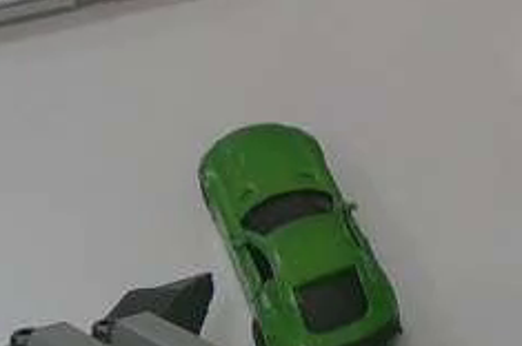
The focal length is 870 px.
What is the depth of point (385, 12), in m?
0.328
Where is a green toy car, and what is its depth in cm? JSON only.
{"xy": [320, 296], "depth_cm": 22.9}
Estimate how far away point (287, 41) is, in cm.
31.2
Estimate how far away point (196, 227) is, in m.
0.262
